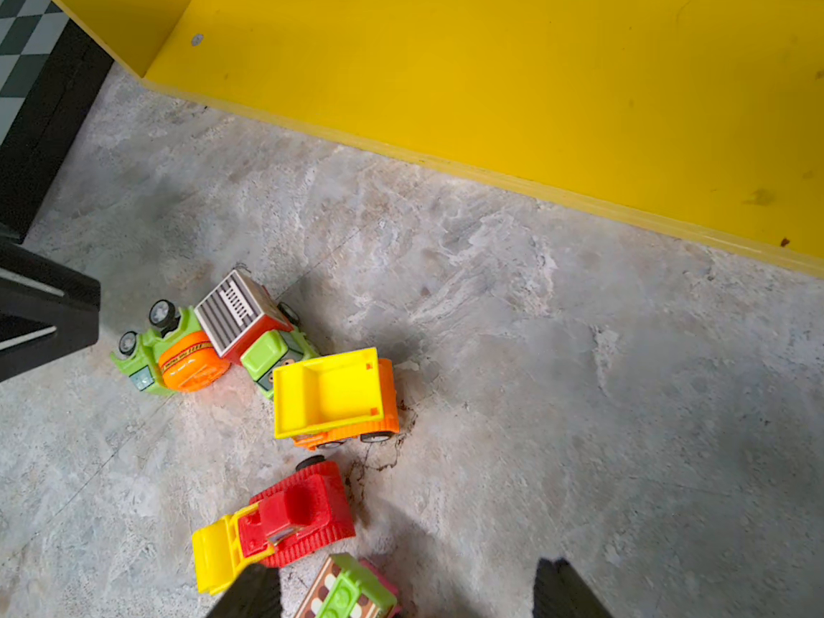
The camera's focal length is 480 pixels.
Tell me how long the vehicle at x=296, y=517 is, end to end. A rough figure will do. Answer in a sentence.
I'd say 0.07 m.
